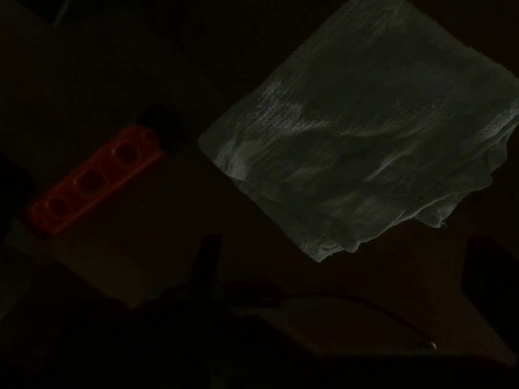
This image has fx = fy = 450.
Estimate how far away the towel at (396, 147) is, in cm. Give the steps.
Actual span ≈ 19.6 cm
Opposite edges: (298, 47), (454, 207)
Apparent span = √((454 − 298)² + (207 − 47)²) = 223 px
Distance from the camera = focal length × actual span / apparent span = 450 × 19.6 / 223 = 39.6 cm
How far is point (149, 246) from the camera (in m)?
0.521
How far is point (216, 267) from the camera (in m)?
0.135
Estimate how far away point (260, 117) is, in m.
0.407
